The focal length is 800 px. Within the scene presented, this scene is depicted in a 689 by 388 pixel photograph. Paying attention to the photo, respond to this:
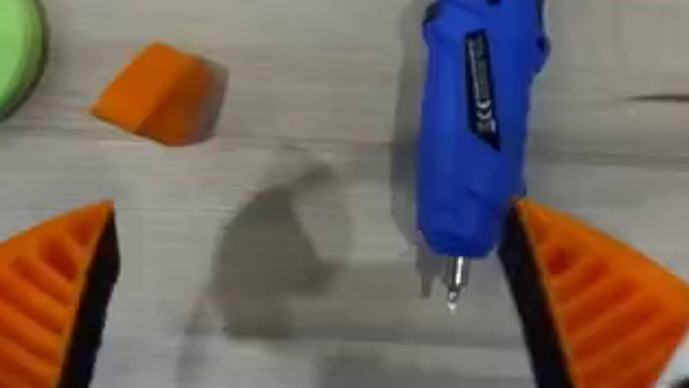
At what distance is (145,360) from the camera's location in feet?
1.24

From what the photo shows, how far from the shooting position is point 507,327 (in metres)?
0.38

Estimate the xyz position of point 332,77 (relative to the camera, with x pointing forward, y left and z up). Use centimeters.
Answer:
(38.0, 0.6, 5.5)

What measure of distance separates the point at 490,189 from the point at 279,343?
0.12 metres

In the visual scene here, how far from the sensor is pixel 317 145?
0.38m

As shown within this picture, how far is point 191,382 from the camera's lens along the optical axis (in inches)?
14.89

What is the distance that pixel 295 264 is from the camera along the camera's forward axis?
1.244 feet

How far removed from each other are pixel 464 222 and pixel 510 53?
7.4 centimetres

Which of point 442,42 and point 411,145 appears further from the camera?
point 411,145

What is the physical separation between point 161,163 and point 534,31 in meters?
0.18

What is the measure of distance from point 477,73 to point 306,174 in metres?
0.09

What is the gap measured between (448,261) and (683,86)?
0.14 m

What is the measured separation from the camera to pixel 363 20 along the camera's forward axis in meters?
0.38

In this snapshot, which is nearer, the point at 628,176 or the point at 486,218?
the point at 486,218

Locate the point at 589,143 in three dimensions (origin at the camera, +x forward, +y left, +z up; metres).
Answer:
(0.382, -0.114, 0.024)

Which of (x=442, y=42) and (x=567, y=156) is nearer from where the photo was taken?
(x=442, y=42)

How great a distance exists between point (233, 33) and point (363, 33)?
0.06m

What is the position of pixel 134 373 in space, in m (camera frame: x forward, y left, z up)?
(0.378, 0.100, -0.086)

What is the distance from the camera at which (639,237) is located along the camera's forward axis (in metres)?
0.38

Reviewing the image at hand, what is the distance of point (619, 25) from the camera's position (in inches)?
15.06

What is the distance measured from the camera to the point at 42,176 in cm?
37.7
